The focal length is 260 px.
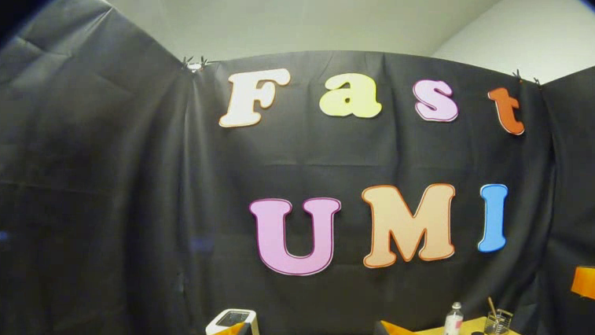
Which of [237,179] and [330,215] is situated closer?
[330,215]

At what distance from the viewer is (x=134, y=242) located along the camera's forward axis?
681 mm

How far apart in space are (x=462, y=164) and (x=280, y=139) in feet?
2.326

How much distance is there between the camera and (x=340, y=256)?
807 mm

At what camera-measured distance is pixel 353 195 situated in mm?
855

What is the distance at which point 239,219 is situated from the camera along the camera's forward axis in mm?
898

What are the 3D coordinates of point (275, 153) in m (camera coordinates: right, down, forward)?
(-0.082, -0.060, 0.939)

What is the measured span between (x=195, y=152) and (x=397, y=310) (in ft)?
3.505

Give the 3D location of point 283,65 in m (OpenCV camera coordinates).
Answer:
(-0.069, -0.521, 1.043)

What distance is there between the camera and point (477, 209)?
770 millimetres

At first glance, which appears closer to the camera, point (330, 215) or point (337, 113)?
point (330, 215)

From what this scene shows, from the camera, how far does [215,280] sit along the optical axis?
0.848 meters

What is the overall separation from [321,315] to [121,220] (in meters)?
0.797

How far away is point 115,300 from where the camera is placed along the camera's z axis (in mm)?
515

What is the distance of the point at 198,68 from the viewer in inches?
44.25

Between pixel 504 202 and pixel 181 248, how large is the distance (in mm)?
1328

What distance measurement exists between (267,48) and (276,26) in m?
0.273

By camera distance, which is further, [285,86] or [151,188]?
[285,86]

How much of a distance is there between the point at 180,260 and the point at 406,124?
1.070 metres

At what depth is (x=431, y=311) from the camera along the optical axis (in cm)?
70.9

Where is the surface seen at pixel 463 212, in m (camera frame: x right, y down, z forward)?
(0.617, 0.165, 0.776)
